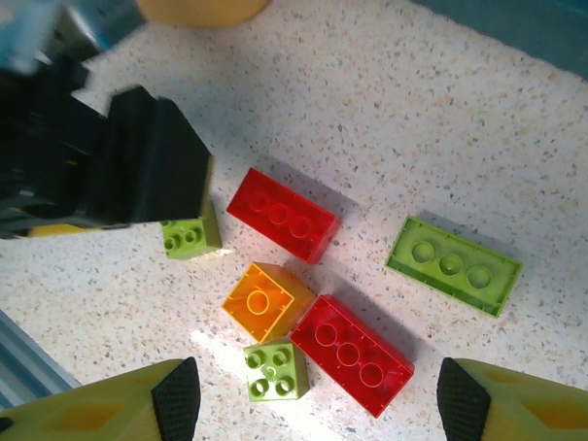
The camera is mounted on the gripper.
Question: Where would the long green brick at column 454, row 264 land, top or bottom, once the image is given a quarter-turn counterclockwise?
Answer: top

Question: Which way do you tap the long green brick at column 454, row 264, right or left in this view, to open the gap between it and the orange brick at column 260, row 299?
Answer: right

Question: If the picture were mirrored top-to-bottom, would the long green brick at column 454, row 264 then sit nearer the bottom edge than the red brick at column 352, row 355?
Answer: yes

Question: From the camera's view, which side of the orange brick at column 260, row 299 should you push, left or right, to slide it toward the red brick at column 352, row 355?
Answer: left

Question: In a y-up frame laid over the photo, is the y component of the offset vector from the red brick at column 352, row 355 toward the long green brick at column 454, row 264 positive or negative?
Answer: positive

